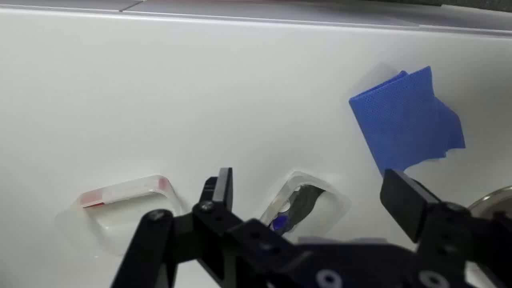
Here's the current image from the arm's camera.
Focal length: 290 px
| the blue towel width estimate | 12.6 centimeters |
